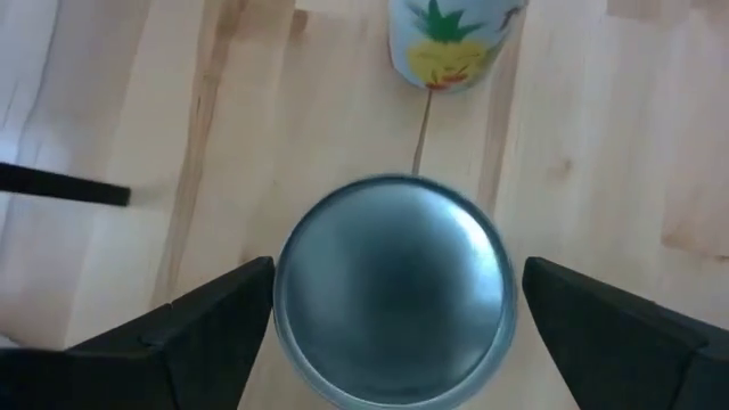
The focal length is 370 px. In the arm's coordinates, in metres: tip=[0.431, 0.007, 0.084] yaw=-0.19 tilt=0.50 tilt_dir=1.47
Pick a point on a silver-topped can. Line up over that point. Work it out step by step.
Silver-topped can: pixel (393, 308)
Where the gripper would land: (401, 272)
Gap right in the image: about -0.002 m
Gap up in the image: about -0.010 m
Image right, in the arm's axes = (cos(yaw), sin(yaw)) = (cos(-0.19), sin(-0.19)) = (0.982, -0.189)
Image up, in the arm's axes = (-sin(yaw), cos(yaw)) = (0.189, 0.982)
Move = gap right * image right + gap up * image up = -0.002 * (0.982, -0.189) + (-0.010) * (0.189, 0.982) = (-0.004, -0.009) m
Target = tip + move = (0.431, 0.007) + (-0.004, -0.009) = (0.427, -0.002) m
Distance to move = sqrt((-0.004)^2 + (-0.009)^2) = 0.010 m
Lined up to begin with (within 0.02 m)? 0.010 < 0.02, so yes
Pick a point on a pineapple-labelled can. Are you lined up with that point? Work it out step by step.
Pineapple-labelled can: pixel (447, 40)
Where the gripper would land: (401, 272)
Gap right in the image: about 0.021 m
Gap up in the image: about 0.092 m
Image right, in the arm's axes = (cos(yaw), sin(yaw)) = (cos(-0.19), sin(-0.19)) = (0.982, -0.189)
Image up, in the arm's axes = (-sin(yaw), cos(yaw)) = (0.189, 0.982)
Move = gap right * image right + gap up * image up = 0.021 * (0.982, -0.189) + 0.092 * (0.189, 0.982) = (0.038, 0.086) m
Target = tip + move = (0.431, 0.007) + (0.038, 0.086) = (0.469, 0.093) m
Distance to move = sqrt(0.038^2 + 0.086^2) = 0.094 m
Lined up (within 0.02 m)? 0.094 >= 0.02, so no
